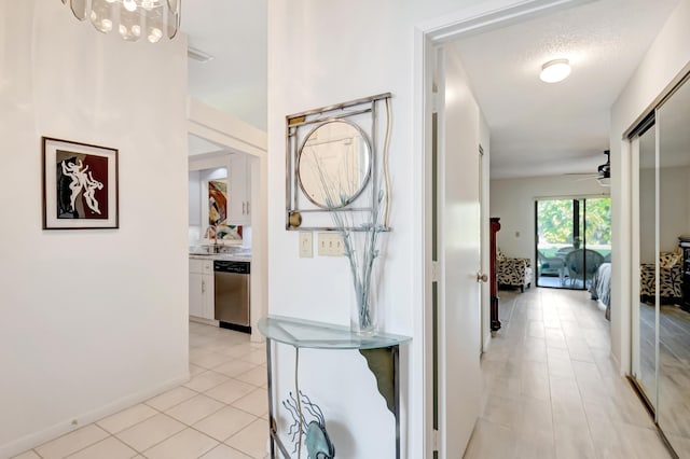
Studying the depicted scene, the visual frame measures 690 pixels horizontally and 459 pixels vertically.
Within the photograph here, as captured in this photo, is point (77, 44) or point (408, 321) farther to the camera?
point (77, 44)

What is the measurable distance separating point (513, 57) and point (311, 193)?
1.81 metres

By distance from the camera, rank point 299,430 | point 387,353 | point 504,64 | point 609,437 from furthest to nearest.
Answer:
point 504,64
point 609,437
point 299,430
point 387,353

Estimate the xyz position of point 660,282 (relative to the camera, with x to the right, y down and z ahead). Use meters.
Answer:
(1.99, 0.34, 2.10)

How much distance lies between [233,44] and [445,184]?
2374mm

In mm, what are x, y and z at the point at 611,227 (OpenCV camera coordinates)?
(2544, -15, 3176)

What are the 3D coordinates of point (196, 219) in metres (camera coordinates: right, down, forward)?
(-2.32, -0.16, 5.21)

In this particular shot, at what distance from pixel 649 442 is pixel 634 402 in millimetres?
528

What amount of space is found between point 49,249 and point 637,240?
4022 millimetres

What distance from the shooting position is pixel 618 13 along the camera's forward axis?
1.84m

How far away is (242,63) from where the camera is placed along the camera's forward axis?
3.19 m

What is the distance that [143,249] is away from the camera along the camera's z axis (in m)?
2.46

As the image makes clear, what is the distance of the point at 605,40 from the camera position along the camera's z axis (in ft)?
6.86

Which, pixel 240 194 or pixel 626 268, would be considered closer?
pixel 626 268

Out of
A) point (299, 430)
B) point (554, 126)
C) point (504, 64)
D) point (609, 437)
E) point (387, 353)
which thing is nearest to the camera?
point (387, 353)

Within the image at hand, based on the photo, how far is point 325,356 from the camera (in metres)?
1.62

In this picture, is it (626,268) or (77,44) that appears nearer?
(77,44)

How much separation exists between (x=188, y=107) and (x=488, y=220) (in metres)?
3.16

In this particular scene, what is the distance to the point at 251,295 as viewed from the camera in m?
3.84

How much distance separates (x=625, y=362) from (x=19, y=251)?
4436 millimetres

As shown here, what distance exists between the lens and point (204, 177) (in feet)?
16.9

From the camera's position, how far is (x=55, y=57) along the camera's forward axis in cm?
201

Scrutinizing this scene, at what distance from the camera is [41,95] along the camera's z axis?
1958 mm
